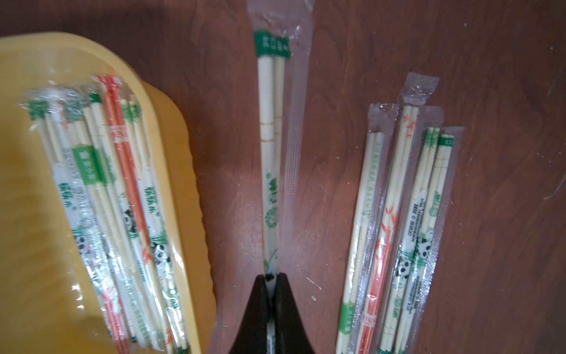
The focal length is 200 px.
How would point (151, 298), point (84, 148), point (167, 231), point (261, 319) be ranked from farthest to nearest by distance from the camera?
point (151, 298)
point (84, 148)
point (167, 231)
point (261, 319)

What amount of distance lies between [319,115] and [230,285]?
0.538ft

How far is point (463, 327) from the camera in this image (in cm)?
19.1

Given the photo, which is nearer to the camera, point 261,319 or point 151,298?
point 261,319

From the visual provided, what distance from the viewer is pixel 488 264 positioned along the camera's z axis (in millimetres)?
181

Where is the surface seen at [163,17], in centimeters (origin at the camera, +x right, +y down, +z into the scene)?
(-8.7, -11.4, 15.3)

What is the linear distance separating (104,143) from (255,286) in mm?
148

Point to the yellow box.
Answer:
(171, 129)

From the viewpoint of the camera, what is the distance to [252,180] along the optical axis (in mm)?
171

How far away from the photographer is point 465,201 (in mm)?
173

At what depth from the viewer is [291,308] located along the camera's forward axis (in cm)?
7.3

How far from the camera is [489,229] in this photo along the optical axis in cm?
17.6

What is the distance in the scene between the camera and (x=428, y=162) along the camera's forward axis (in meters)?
0.16

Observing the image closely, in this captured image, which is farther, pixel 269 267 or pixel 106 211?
pixel 106 211

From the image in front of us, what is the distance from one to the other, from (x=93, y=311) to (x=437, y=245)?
12.85 inches

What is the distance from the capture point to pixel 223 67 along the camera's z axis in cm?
15.9

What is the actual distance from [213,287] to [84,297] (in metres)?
0.13

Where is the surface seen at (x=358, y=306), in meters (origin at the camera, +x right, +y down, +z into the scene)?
(0.078, 0.115, 0.186)
